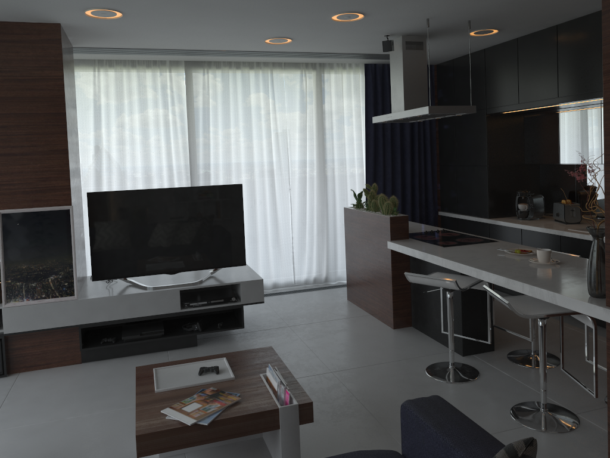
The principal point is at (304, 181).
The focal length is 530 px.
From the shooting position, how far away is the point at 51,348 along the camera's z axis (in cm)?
393

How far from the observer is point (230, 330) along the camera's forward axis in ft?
15.2

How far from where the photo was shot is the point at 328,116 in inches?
241

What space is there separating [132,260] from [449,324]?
248cm

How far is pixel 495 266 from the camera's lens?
332 cm

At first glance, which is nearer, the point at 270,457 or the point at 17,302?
the point at 270,457

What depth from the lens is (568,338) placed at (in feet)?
13.5

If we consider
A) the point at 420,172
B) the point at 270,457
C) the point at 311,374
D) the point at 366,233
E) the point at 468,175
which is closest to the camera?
the point at 270,457

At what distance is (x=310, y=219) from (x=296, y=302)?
1.06m

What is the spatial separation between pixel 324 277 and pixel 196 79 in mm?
2666

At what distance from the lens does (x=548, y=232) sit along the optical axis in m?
4.74

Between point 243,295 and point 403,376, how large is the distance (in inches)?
57.1

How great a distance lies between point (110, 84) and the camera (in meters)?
5.43

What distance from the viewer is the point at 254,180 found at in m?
5.84

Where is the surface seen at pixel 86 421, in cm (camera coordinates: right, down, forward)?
(-128, 141, 309)

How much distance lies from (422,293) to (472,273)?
1.08m

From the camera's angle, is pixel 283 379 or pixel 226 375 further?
pixel 226 375

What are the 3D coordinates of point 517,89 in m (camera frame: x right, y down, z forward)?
(2.05, -0.89, 5.07)

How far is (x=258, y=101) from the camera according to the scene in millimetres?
5836

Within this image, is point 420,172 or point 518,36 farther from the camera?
point 420,172

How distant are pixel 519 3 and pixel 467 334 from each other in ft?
8.02

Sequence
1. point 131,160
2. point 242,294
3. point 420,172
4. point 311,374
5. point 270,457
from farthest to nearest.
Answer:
point 420,172, point 131,160, point 242,294, point 311,374, point 270,457

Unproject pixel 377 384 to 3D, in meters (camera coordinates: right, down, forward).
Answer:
(0.48, 1.32, 3.43)
